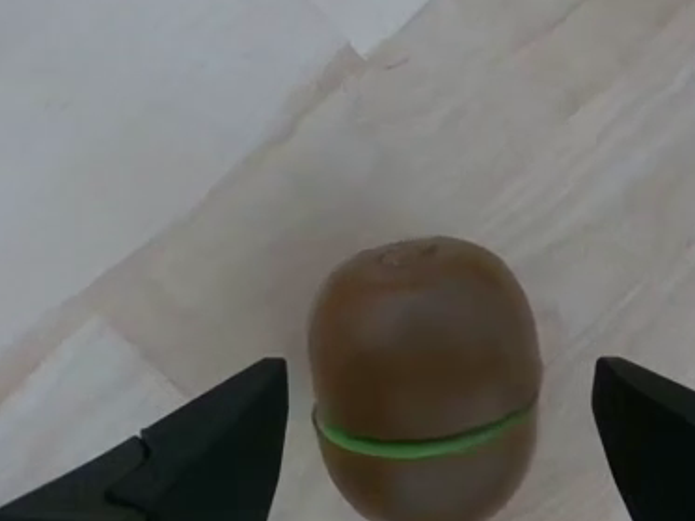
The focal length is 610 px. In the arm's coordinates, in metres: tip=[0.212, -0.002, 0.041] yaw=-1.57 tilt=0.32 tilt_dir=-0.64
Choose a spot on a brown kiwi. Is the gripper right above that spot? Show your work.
Brown kiwi: pixel (425, 408)
Spot straight below the gripper: (436, 379)
Gap right in the image ≈ -0.002 m
Gap up in the image ≈ -0.006 m
Image right, in the arm's axes = (cos(yaw), sin(yaw)) = (cos(-1.57), sin(-1.57)) = (0.001, -1.000)
Image up, in the arm's axes = (-sin(yaw), cos(yaw)) = (1.000, 0.001)
Move = gap right × image right + gap up × image up = -0.002 × (0.001, -1.000) + (-0.006) × (1.000, 0.001) = (-0.006, 0.002) m
Goal = tip + move = (0.212, -0.002) + (-0.006, 0.002) = (0.206, 0.000) m
Distance to move = √((-0.006)² + 0.002²) = 0.006 m
Lined up (within 0.02 m)? 0.006 < 0.02, so yes
